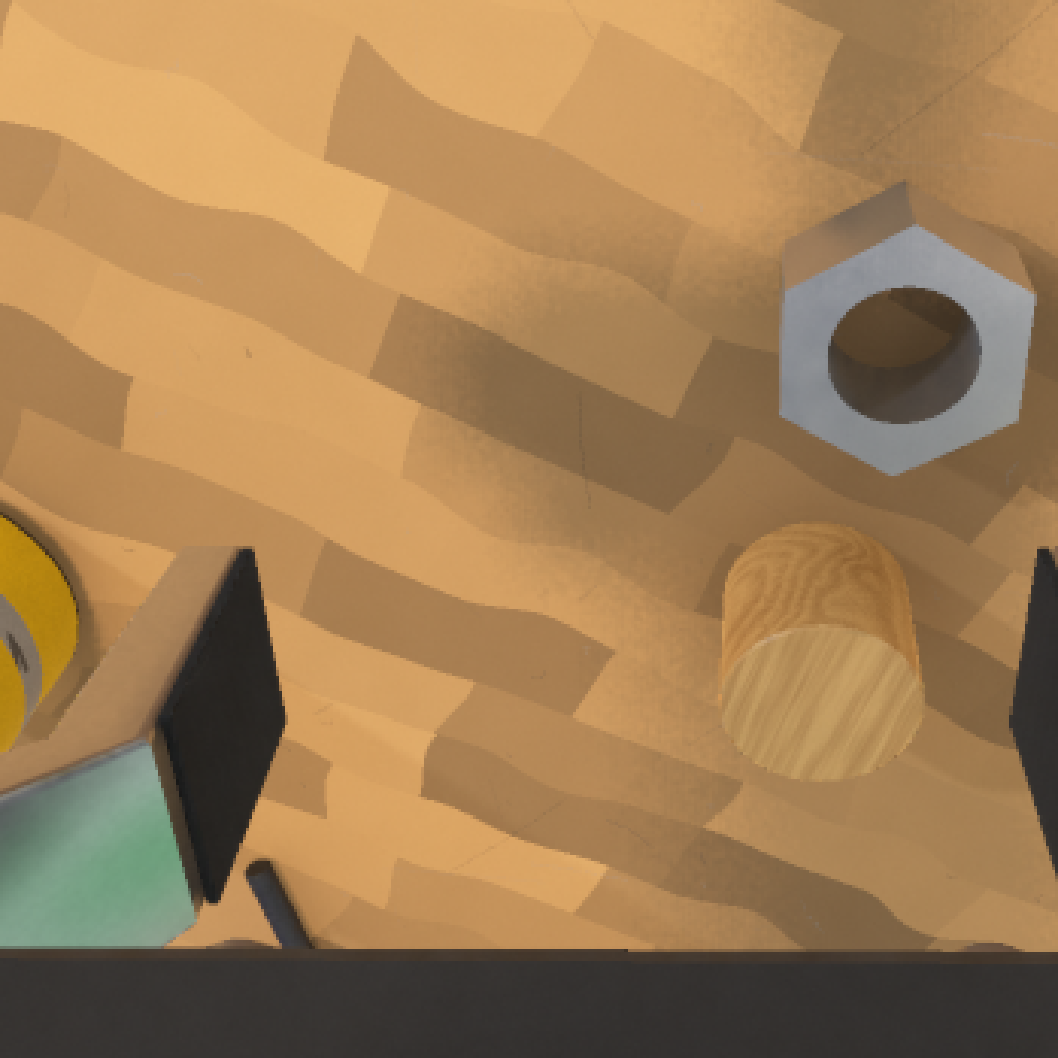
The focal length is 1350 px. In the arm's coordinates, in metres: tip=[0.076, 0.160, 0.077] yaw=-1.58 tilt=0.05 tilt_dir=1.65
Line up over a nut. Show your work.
Nut: pixel (926, 389)
Where the gripper would land: (701, 168)
Offset right in the image ~ 0.039 m
Offset up in the image ~ -0.035 m
Image right, in the arm's axes = (cos(yaw), sin(yaw)) = (cos(-1.58), sin(-1.58)) = (-0.009, -1.000)
Image up, in the arm's axes = (-sin(yaw), cos(yaw)) = (1.000, -0.009)
Move = offset right * image right + offset up * image up = 0.039 * (-0.009, -1.000) + (-0.035) * (1.000, -0.009) = (-0.035, -0.039) m
Goal = tip + move = (0.076, 0.160) + (-0.035, -0.039) = (0.041, 0.121) m
Length of the move = sqrt((-0.035)**2 + (-0.039)**2) = 0.052 m
Already lined up (within 0.02 m)? 0.052 >= 0.02, so no
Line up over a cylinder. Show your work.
Cylinder: pixel (820, 653)
Where the gripper would land: (701, 168)
Offset right in the image ~ 0.023 m
Offset up in the image ~ -0.074 m
Image right, in the arm's axes = (cos(yaw), sin(yaw)) = (cos(-1.58), sin(-1.58)) = (-0.009, -1.000)
Image up, in the arm's axes = (-sin(yaw), cos(yaw)) = (1.000, -0.009)
Move = offset right * image right + offset up * image up = 0.023 * (-0.009, -1.000) + (-0.074) * (1.000, -0.009) = (-0.074, -0.022) m
Goal = tip + move = (0.076, 0.160) + (-0.074, -0.022) = (0.002, 0.138) m
Length of the move = sqrt((-0.074)**2 + (-0.022)**2) = 0.077 m
Already lined up (within 0.02 m)? 0.077 >= 0.02, so no
